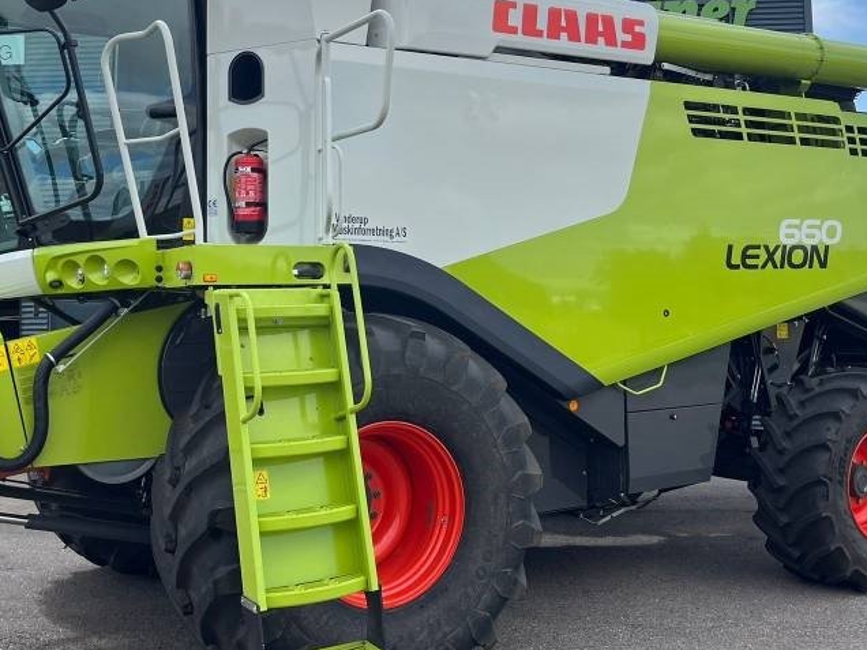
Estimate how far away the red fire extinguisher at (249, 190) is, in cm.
384.6
